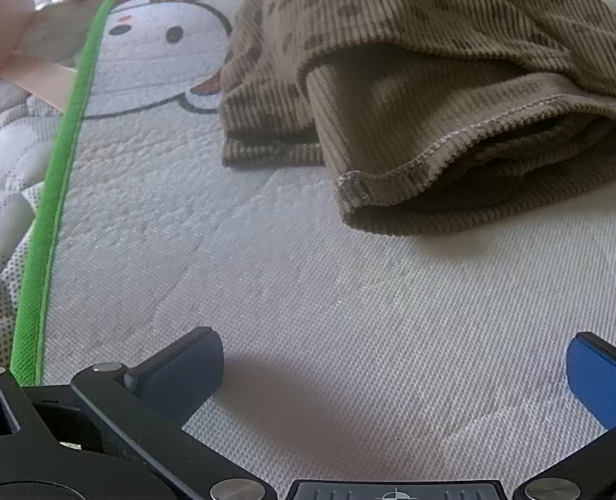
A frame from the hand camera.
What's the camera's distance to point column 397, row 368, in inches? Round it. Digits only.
6
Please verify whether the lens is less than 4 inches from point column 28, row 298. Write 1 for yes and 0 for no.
0
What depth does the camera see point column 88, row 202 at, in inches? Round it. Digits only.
9
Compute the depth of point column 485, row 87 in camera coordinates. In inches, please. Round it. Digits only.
8
